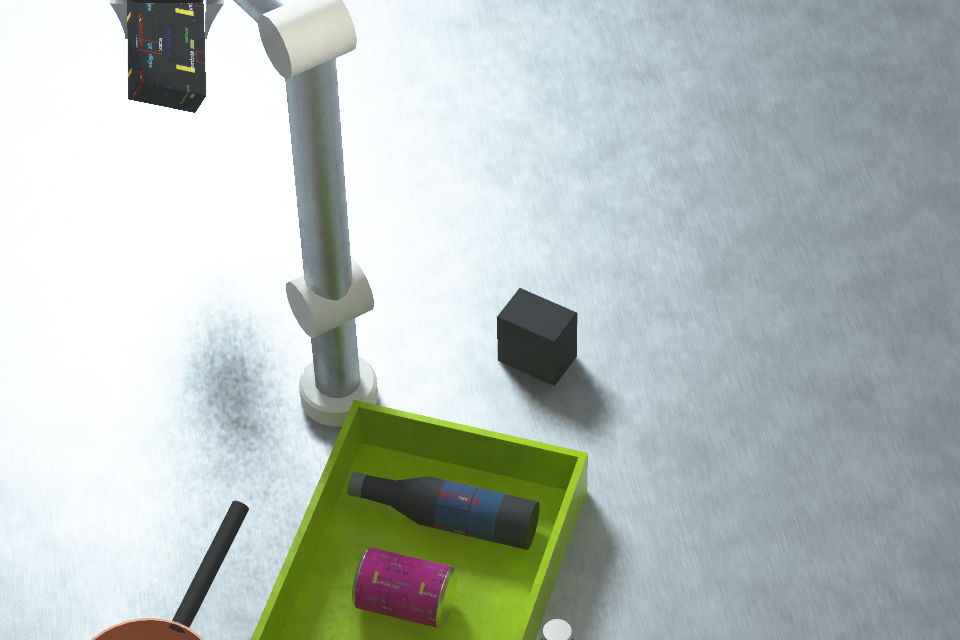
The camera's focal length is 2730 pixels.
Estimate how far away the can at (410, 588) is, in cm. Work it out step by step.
True span ~ 12.0 cm
Edges: (355, 575), (454, 599)
Apparent span = sqrt((454 - 355)**2 + (599 - 575)**2) = 102 px
Distance = focal length * true span / apparent span = 2730 * 12.0 / 102 = 321.2 cm
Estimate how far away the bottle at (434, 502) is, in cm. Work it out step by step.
True span ~ 23.7 cm
Edges: (349, 482), (536, 526)
Apparent span = sqrt((536 - 349)**2 + (526 - 482)**2) = 192 px
Distance = focal length * true span / apparent span = 2730 * 23.7 / 192 = 337.0 cm
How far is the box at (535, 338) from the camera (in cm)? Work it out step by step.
True span ~ 9.9 cm
Edges: (521, 370), (552, 302)
Apparent span = sqrt((552 - 521)**2 + (370 - 302)**2) = 75 px
Distance = focal length * true span / apparent span = 2730 * 9.9 / 75 = 360.4 cm
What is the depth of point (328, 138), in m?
3.082
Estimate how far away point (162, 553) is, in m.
3.324
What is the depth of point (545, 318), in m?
3.441
